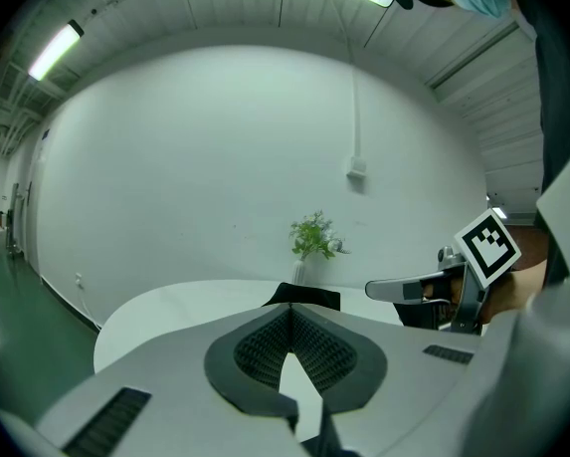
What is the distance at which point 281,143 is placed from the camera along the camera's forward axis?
2.203ft

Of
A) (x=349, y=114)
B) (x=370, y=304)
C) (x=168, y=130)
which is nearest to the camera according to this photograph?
(x=370, y=304)

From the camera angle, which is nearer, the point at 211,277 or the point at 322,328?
the point at 322,328

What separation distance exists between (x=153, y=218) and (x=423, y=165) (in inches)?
65.30

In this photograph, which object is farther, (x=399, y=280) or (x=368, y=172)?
(x=368, y=172)

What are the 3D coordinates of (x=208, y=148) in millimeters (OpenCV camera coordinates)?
(-369, -385, 637)

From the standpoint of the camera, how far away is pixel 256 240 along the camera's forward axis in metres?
0.657

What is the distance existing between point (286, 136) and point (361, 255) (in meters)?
0.701

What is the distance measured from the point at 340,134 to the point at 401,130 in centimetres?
51.5

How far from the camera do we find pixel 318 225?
0.529m

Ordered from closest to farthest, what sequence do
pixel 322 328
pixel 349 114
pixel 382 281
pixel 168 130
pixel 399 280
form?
pixel 322 328
pixel 399 280
pixel 382 281
pixel 168 130
pixel 349 114

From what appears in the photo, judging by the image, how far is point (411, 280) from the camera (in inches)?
5.33

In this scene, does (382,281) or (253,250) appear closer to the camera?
(382,281)

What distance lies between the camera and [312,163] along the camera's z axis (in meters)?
0.686

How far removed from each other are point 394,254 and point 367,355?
91.0 cm

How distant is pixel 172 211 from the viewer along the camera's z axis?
2.036ft

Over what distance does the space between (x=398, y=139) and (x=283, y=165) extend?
0.797 m

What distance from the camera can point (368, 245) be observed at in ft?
2.343

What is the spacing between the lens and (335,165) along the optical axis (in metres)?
0.699

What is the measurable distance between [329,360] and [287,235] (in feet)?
2.003

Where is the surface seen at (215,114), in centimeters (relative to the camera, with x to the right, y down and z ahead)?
(-36.4, -59.8, 64.0)

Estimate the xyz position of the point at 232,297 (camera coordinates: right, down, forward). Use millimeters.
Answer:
(-172, 223, 450)

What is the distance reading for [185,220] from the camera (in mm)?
627
